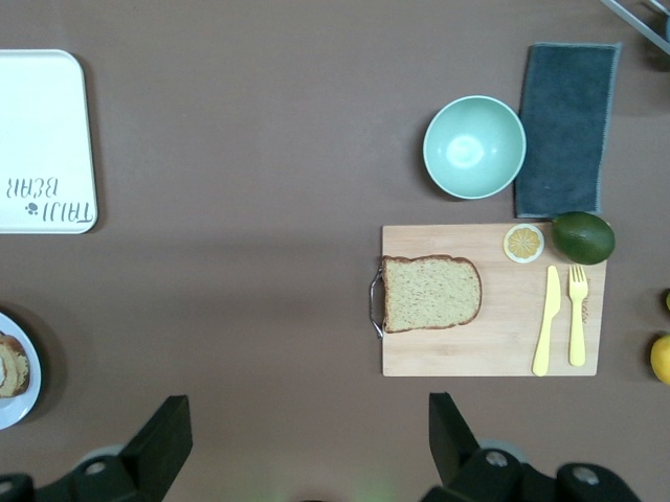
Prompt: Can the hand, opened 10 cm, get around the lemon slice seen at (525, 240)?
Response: yep

